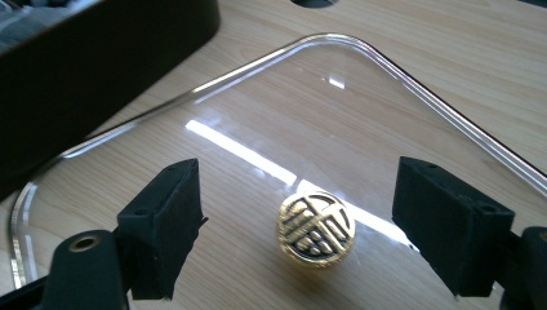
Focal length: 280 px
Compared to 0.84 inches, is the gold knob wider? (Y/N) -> Y
